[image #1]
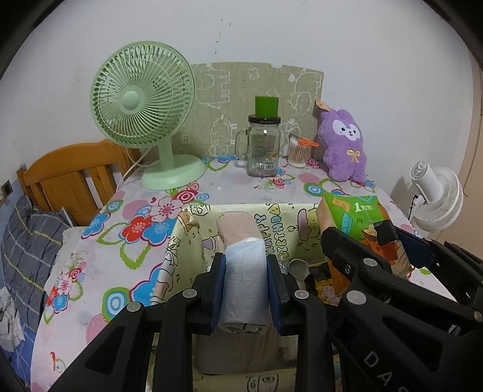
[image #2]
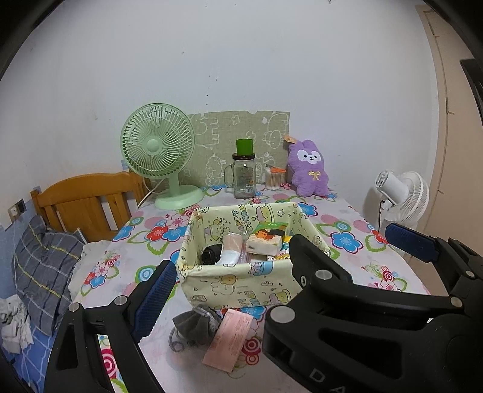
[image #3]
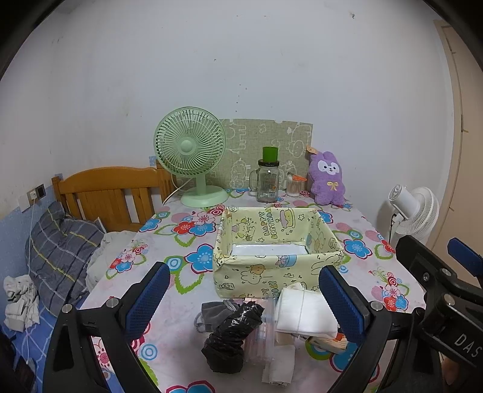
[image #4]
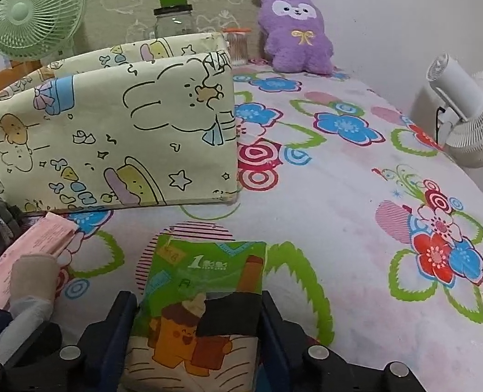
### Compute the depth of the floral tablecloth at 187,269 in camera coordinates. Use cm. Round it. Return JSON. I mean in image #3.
{"estimate_cm": 35}

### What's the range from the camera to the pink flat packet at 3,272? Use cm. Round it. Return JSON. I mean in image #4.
{"estimate_cm": 12}

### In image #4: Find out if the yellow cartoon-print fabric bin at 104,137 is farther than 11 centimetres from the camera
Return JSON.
{"estimate": true}

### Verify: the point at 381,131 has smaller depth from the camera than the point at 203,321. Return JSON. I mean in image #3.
{"estimate": false}

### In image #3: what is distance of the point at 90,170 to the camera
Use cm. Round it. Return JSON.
{"estimate_cm": 70}

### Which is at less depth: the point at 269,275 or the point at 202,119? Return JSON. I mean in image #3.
{"estimate": "point at 269,275"}

